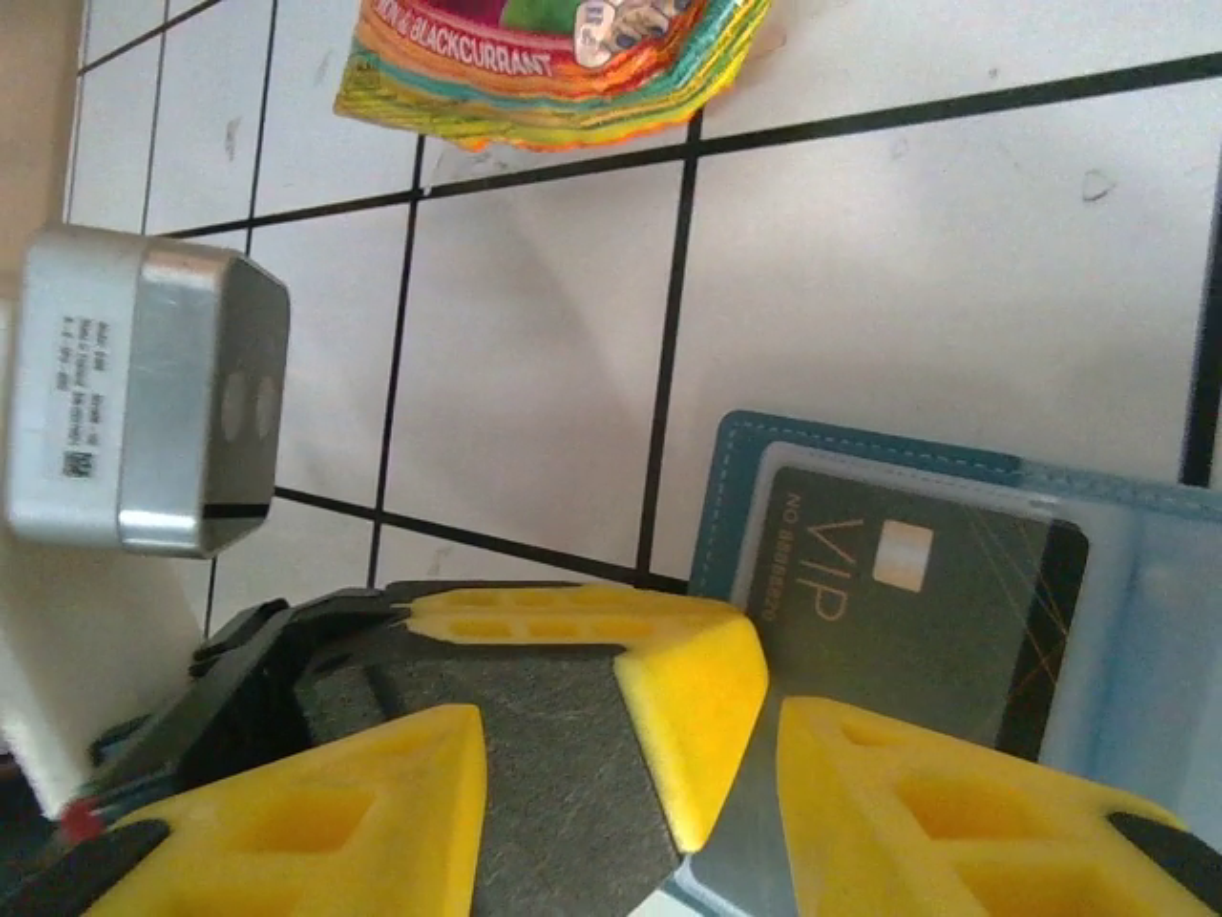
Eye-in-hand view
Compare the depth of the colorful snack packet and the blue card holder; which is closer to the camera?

The blue card holder

